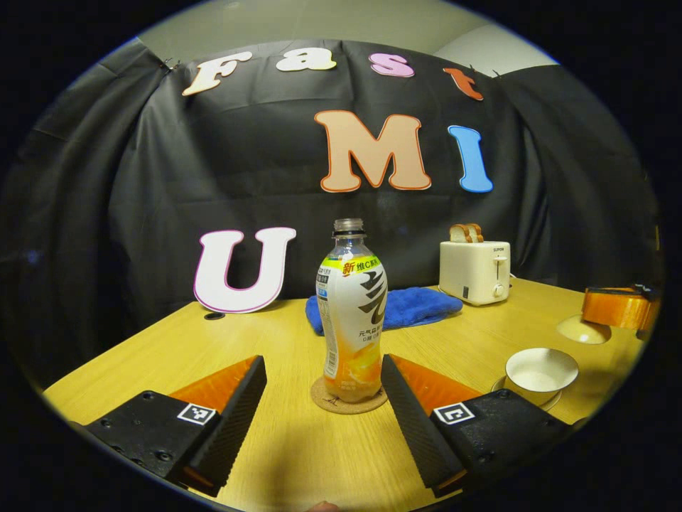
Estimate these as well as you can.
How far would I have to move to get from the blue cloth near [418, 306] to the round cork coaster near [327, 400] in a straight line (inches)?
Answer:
11.5
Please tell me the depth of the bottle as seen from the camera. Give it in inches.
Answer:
6.2
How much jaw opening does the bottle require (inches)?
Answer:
2.0
